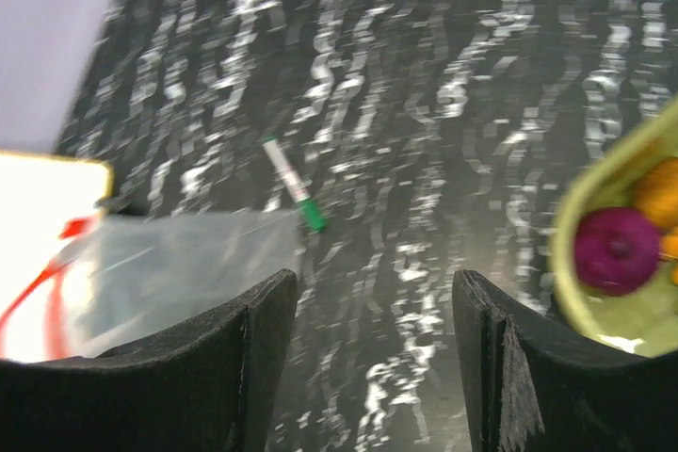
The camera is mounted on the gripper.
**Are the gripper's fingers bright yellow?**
No, they are black.

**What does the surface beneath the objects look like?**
It is a dark grey surface with wavy, light streaks that resemble a marbled or rippled pattern.

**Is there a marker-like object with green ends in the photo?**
Yes, a white marker-like object with green ends is visible.

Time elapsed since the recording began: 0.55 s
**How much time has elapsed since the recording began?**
0.55 s

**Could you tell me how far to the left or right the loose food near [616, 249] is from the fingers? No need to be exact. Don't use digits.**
Right seven inches

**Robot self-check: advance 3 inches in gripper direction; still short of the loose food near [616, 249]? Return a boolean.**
True

